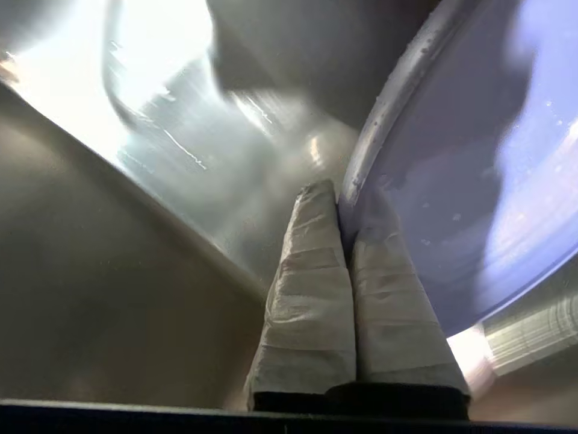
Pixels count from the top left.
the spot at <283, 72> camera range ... 20.5 cm
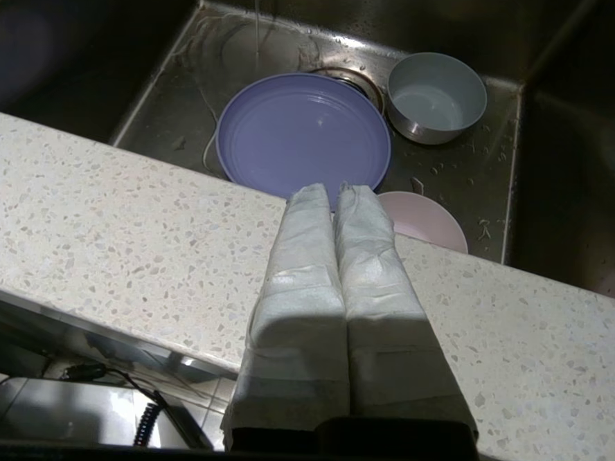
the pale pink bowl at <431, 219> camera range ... 46.3 cm
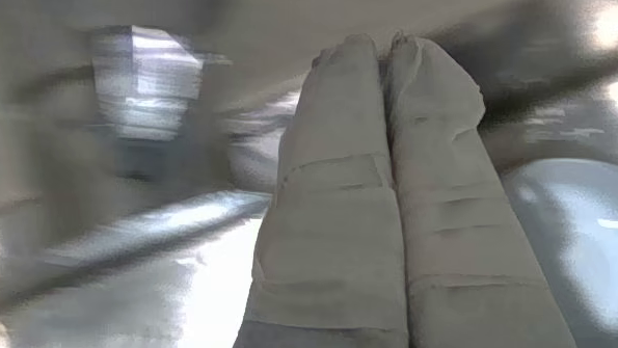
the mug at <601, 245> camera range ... 37.7 cm
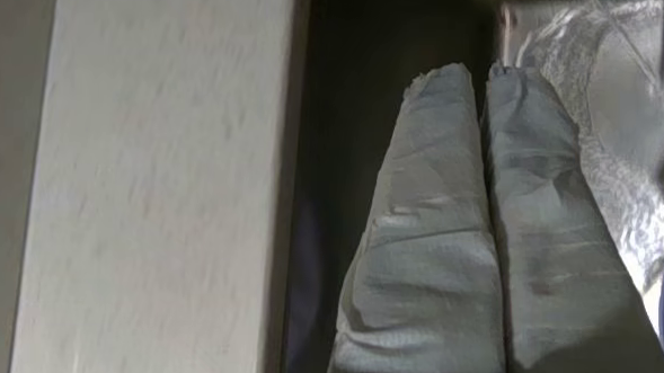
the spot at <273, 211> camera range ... 31.2 cm
